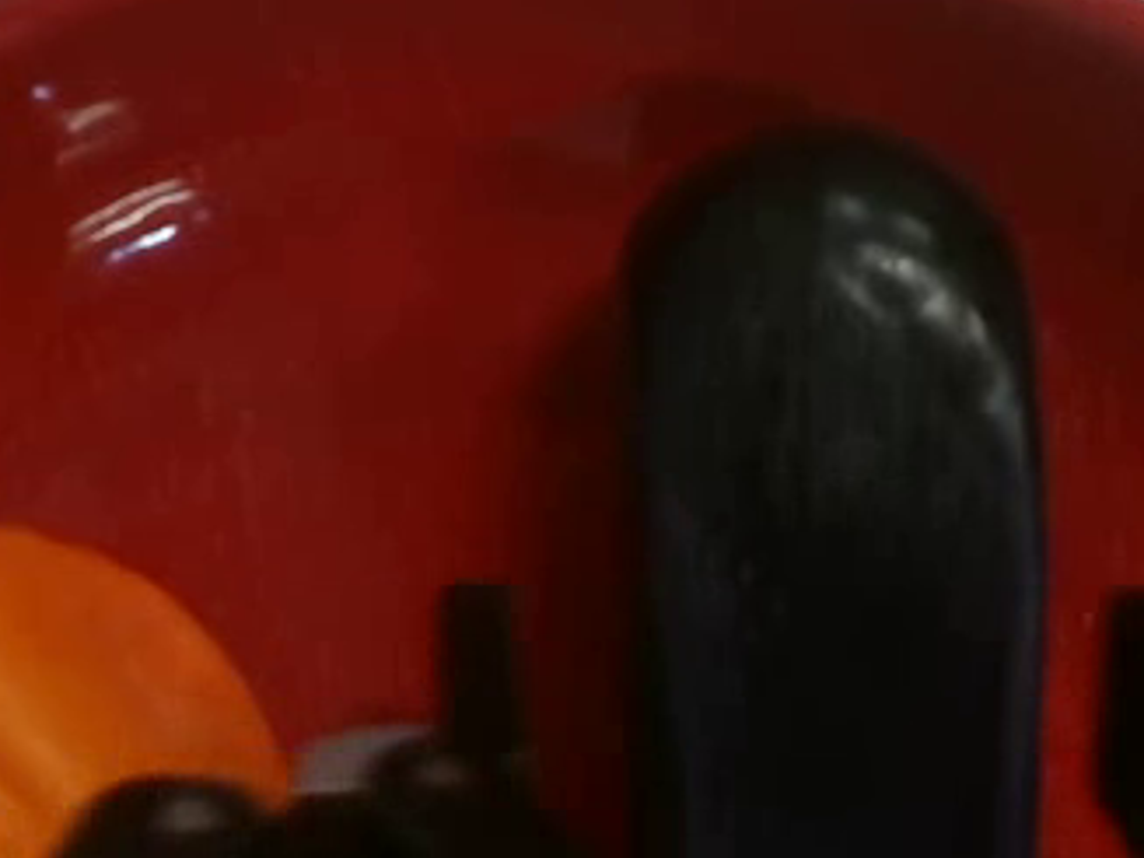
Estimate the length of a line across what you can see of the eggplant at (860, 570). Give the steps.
Real span ≈ 3.5 cm
Endpoints: (641, 570), (1044, 570)
Span in pixels = 1044 − 641 = 403 px
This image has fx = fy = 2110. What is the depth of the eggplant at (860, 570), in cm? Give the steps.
Distance = focal length × real span ÷ span in pixels = 2110 × 3.5 ÷ 403 = 18.3 cm
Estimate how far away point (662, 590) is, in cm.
19.0
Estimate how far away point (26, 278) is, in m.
0.227
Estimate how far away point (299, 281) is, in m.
0.230
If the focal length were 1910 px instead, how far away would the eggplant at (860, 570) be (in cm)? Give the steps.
Distance = focal length × real span ÷ span in pixels = 1910 × 3.5 ÷ 403 = 16.6 cm
